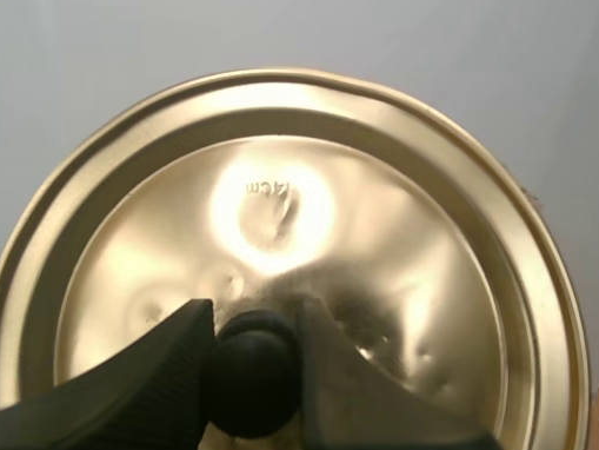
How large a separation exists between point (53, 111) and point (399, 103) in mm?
322

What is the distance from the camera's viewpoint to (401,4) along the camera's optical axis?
383 mm

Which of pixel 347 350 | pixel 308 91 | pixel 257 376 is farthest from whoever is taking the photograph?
pixel 308 91

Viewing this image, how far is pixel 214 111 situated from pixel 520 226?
9.5cm

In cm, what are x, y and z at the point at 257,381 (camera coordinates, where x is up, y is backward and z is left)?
(-3.8, -11.5, 1.0)

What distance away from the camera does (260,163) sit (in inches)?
5.63

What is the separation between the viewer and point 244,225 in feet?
0.466

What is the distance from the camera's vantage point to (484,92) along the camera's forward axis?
0.431 m

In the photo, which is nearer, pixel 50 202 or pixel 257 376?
pixel 257 376

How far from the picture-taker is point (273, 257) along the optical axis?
0.462 ft

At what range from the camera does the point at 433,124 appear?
131 mm

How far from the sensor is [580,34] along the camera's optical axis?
0.443m

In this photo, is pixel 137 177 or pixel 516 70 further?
pixel 516 70

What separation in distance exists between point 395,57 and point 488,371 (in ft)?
1.070

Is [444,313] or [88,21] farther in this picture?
[88,21]

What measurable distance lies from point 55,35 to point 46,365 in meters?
0.299

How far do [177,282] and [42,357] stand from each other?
47 millimetres

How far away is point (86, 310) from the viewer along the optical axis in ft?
0.479

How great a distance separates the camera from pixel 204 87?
0.456ft

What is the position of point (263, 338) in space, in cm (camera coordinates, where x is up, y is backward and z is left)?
(-2.9, -11.8, 0.9)

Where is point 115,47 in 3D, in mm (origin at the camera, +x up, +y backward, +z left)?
(139, -353, 144)

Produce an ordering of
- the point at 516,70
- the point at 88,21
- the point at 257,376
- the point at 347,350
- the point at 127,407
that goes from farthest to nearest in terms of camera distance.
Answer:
1. the point at 516,70
2. the point at 88,21
3. the point at 257,376
4. the point at 347,350
5. the point at 127,407

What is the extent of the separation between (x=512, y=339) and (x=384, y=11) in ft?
1.084
